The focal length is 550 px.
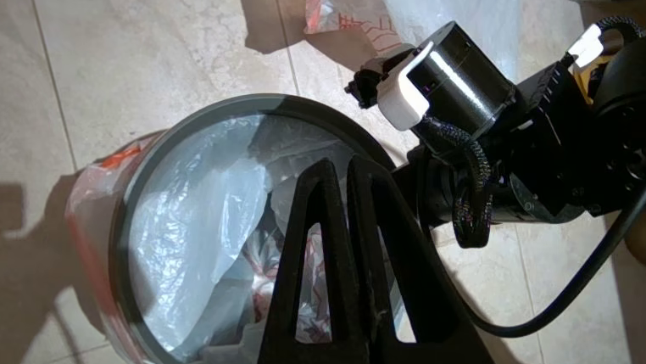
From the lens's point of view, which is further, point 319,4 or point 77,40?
point 77,40

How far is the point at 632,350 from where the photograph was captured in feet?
3.17

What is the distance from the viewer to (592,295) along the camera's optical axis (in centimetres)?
95.4

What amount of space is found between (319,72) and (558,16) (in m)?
0.41

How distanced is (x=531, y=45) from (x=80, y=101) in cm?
67.7

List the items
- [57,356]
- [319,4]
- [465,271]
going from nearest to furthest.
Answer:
[319,4] < [57,356] < [465,271]

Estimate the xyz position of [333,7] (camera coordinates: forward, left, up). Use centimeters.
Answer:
(58.8, -0.9, 18.3)

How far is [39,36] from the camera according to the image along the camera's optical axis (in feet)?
2.21

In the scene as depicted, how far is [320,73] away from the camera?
785 millimetres

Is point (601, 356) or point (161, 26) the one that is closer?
point (161, 26)

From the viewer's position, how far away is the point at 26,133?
0.66 m

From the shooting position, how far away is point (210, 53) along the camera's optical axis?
74.0 cm

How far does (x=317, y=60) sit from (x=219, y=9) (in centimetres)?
15.0

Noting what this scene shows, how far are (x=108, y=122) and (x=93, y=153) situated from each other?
43 mm

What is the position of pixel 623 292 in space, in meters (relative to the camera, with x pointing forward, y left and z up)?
(0.967, -0.511, -0.189)

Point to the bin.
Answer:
[122,260]

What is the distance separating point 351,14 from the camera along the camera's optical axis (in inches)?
23.39

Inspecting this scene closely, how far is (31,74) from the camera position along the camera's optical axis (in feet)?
2.19
